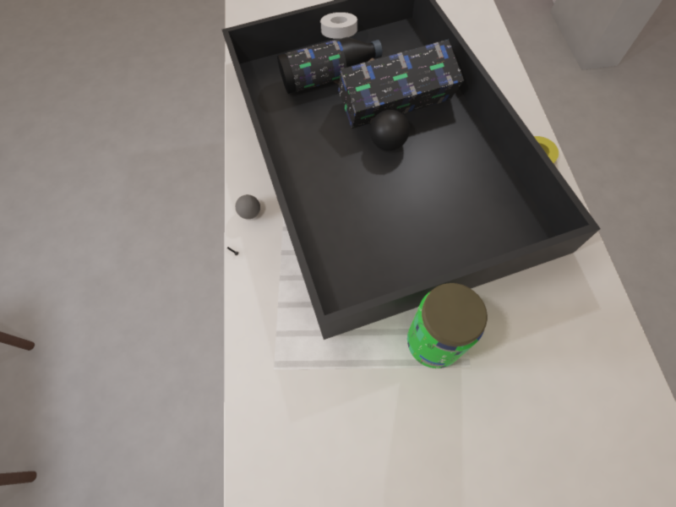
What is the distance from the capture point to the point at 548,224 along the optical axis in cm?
63.4

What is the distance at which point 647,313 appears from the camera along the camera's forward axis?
4.041ft

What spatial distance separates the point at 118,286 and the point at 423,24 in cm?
119.0

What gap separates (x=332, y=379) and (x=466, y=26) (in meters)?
0.760

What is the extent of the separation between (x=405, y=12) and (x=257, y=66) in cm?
32.7

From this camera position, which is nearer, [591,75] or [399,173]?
[399,173]

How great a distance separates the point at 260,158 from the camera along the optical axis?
28.29 inches

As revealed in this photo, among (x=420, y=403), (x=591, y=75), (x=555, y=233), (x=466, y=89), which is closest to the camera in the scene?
(x=420, y=403)

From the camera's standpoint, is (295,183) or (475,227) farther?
(295,183)

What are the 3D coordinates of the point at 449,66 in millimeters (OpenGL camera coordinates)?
(189, 318, -688)

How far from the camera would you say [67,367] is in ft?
4.056

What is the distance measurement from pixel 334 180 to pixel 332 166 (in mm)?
28

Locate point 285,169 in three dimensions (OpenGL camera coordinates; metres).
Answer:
(-0.091, 0.145, -0.701)

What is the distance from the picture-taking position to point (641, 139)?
151.3 cm

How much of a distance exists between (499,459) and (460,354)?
0.153 metres

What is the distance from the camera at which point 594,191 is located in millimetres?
1424

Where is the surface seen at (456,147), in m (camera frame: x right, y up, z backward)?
(0.207, 0.185, -0.705)

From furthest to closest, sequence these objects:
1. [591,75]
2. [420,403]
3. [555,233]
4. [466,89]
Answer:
1. [591,75]
2. [466,89]
3. [555,233]
4. [420,403]

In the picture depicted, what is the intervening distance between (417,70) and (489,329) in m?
0.437

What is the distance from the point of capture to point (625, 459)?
1.627 feet

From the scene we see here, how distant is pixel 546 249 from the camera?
548 mm

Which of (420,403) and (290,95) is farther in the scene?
(290,95)

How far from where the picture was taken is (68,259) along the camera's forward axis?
139.7 cm
